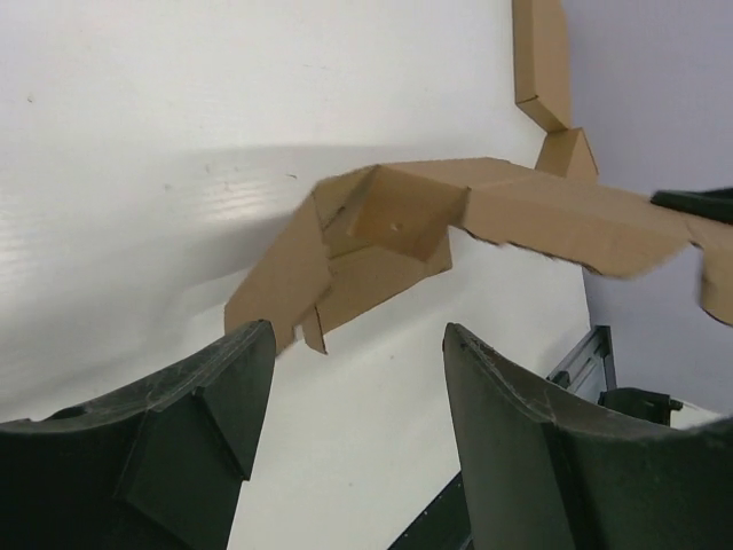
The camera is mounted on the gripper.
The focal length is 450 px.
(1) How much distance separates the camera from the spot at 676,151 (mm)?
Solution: 682 mm.
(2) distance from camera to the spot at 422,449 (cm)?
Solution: 40.4 cm.
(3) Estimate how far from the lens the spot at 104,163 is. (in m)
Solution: 0.226 m.
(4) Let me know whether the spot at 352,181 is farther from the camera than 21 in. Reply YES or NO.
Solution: NO.
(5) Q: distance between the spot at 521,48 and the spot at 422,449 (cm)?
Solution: 54.1 cm.
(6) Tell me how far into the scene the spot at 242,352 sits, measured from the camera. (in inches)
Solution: 4.4 in.
